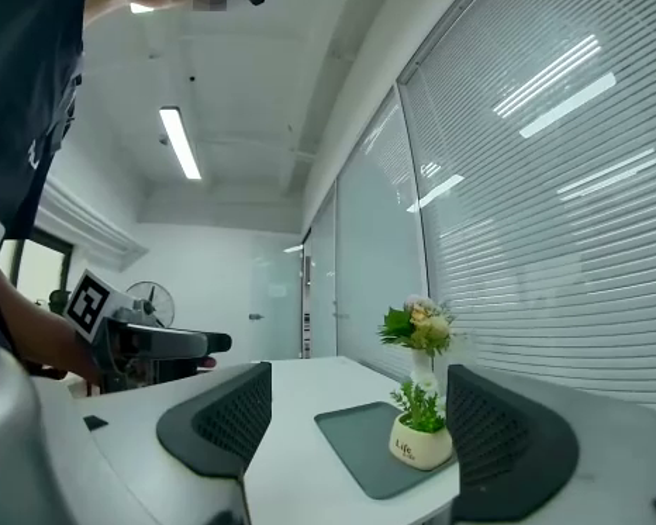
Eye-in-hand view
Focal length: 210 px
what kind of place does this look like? it looks like an office-type room with white walls, glass partitions and strip lights on the ceiling.
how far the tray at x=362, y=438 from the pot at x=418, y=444 0.5 ft
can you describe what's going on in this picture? a gripper's two dark jaws reach over a white table, where a small potted plant stands on a flat grey-green mat or tray with pale flowers right by it. on the left, someone in dark clothes has a hand at a device with a black and white square marker on it. behind that there's a fan, a white wall and a long row of glass panels with blinds.
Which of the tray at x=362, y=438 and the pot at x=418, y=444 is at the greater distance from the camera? The tray
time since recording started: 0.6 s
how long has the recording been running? 0.6 seconds
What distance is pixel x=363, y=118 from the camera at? 4.1 ft
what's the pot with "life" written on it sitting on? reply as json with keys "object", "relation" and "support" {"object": "pot with life written on it", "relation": "on", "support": "grey-green tray"}
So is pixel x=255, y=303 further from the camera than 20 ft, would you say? No
